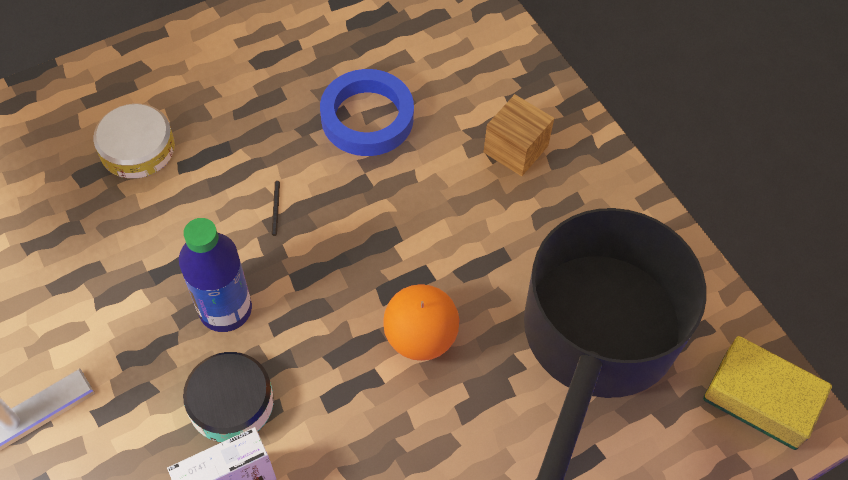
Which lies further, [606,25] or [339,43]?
[606,25]

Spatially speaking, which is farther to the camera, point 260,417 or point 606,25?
point 606,25

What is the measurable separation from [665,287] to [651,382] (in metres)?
0.12

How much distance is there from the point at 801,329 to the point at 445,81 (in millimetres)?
1001

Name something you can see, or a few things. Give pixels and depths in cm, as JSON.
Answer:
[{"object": "sponge", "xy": [768, 393], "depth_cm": 100.2}]

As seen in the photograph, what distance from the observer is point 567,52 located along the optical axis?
2.21 m

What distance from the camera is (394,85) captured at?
3.937ft

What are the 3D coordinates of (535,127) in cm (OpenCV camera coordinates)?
(12.4, -12.5, 113.7)

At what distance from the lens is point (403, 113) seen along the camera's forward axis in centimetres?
118.0

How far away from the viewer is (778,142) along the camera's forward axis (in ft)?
6.89

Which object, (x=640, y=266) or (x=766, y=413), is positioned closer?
(x=766, y=413)

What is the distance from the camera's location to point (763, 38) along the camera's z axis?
223.8cm

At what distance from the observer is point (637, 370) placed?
0.97 m

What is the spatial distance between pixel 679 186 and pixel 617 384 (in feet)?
3.65

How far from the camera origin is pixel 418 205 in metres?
1.15

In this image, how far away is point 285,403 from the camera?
1026 millimetres

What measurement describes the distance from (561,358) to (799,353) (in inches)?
10.47

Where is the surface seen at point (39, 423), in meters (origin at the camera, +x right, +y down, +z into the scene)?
(-0.376, 0.179, 1.001)
